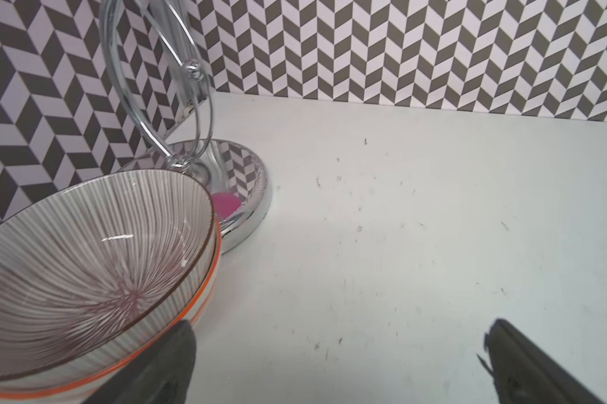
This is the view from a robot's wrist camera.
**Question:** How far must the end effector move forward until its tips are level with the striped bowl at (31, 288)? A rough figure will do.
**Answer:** ~3 inches

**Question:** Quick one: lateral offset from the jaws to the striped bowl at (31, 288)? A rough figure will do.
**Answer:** left 8 inches

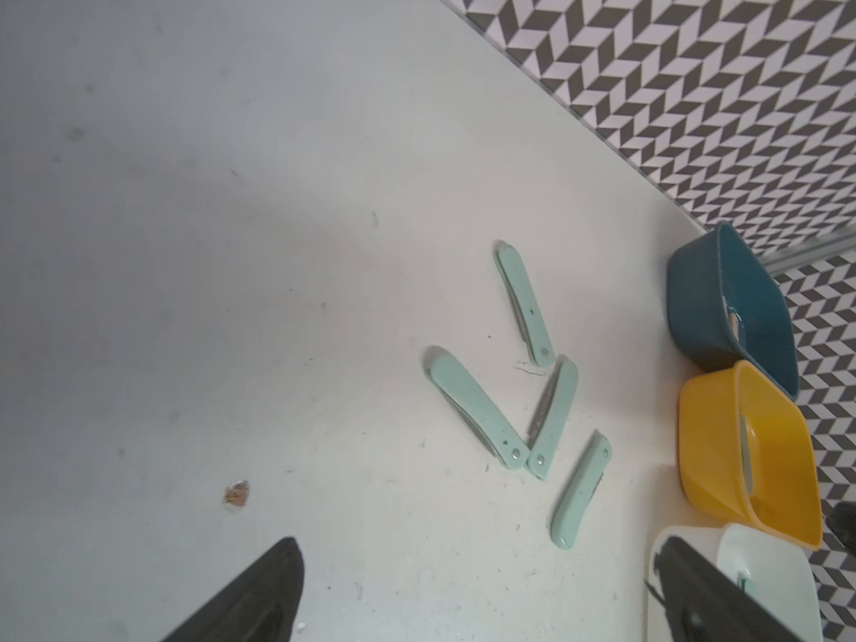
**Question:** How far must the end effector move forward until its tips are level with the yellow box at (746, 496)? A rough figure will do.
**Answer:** ~7 inches

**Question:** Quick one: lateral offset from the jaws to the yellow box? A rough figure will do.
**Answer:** right 11 inches

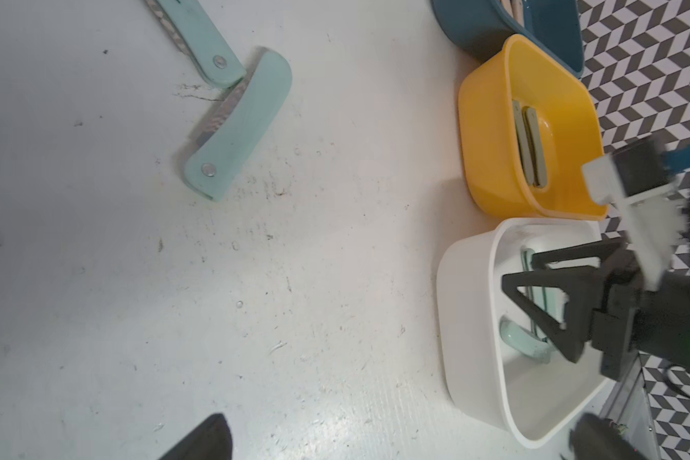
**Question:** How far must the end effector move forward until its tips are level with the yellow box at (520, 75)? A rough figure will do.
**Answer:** ~15 inches

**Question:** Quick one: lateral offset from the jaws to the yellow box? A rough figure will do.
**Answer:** right 6 inches

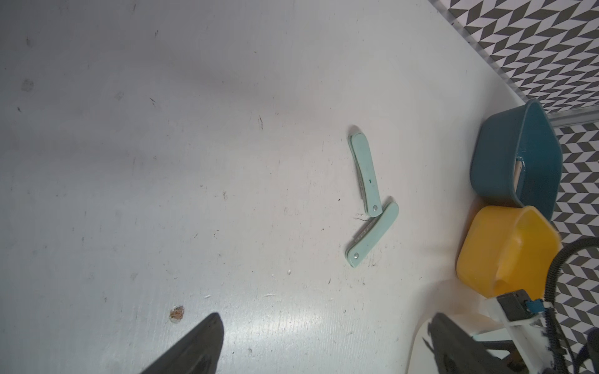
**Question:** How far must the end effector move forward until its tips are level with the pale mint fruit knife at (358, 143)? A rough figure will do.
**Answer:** ~7 inches

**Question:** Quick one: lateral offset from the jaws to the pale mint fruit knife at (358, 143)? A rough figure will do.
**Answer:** right 2 inches

